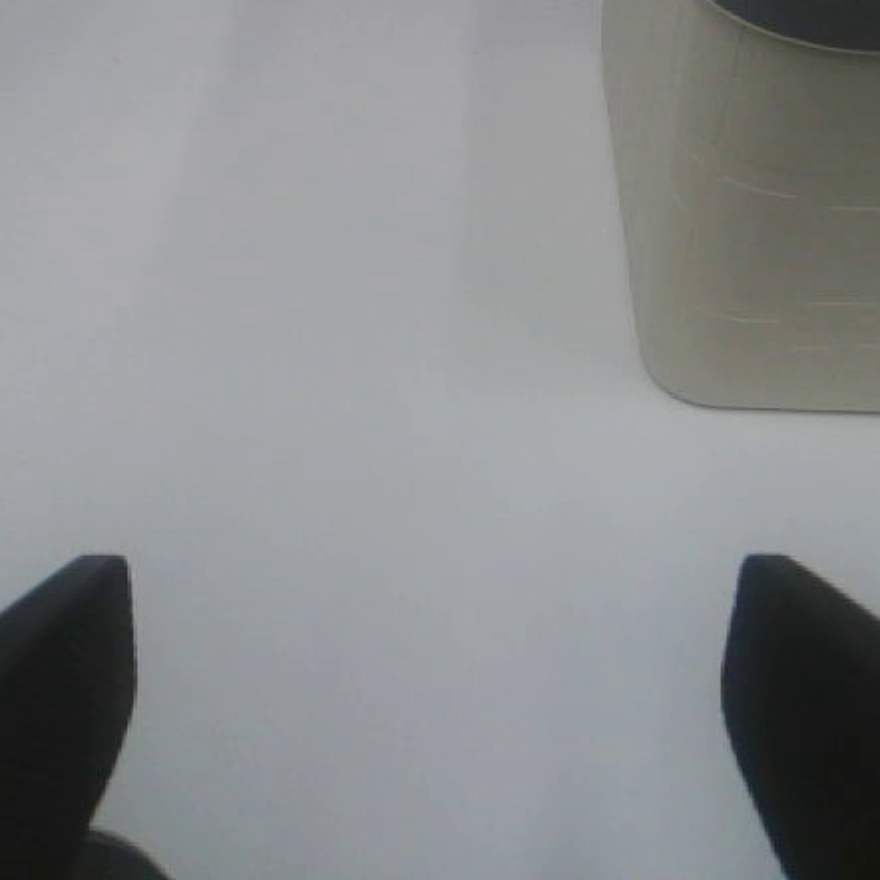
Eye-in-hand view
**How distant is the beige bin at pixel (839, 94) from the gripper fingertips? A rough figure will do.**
0.25 metres

